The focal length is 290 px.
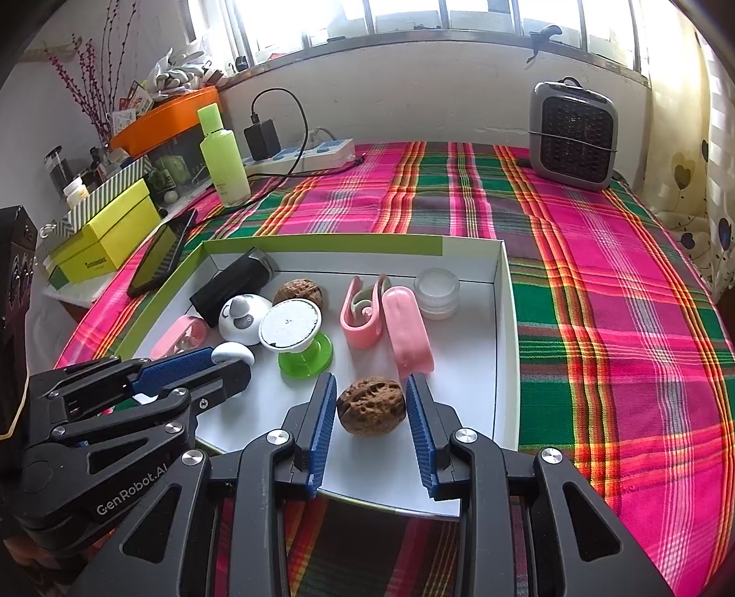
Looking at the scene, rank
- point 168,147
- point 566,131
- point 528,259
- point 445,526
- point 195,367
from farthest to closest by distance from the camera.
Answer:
1. point 168,147
2. point 566,131
3. point 528,259
4. point 195,367
5. point 445,526

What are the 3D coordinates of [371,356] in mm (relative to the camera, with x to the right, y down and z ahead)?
(2, 32, 157)

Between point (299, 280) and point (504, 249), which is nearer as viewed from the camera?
point (504, 249)

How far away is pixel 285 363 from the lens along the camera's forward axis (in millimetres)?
155

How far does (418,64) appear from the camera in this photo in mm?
399

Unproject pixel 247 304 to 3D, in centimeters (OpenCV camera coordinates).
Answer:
(-7.5, 0.3, 17.0)

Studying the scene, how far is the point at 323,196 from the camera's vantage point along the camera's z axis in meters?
0.316

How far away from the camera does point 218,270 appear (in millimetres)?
239

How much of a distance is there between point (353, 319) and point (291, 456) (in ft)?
0.318

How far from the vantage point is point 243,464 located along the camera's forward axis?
6.3 centimetres

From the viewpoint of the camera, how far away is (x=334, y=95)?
1.570 feet

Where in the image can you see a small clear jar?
[436,291]

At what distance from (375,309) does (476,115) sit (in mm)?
497

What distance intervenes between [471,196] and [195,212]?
36.8cm

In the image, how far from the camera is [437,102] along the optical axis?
0.443 meters

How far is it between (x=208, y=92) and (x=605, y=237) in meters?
0.720

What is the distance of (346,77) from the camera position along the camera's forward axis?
447 millimetres

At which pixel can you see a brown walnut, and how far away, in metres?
(371, 408), 0.113 metres

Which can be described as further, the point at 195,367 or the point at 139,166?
the point at 139,166
